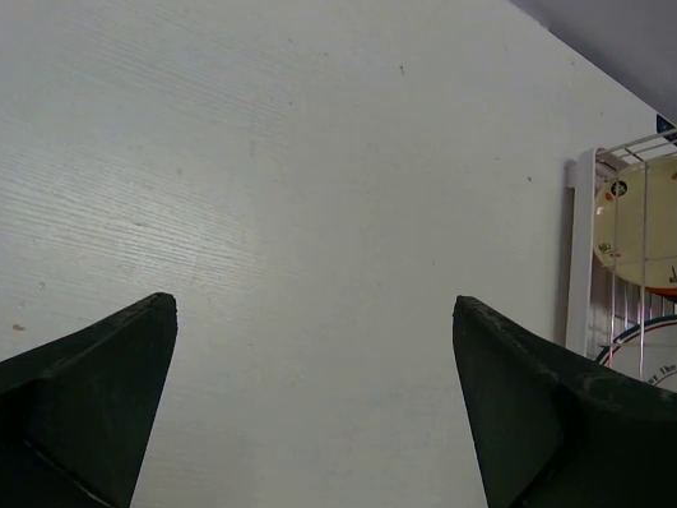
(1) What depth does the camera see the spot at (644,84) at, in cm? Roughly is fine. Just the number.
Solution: 74
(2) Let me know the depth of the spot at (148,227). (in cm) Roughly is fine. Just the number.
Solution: 36
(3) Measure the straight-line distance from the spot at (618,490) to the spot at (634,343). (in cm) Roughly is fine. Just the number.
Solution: 55
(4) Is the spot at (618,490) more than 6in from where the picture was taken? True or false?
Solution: false
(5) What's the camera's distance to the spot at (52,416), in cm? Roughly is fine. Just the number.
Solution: 9
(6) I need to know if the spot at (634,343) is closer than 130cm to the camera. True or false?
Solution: true
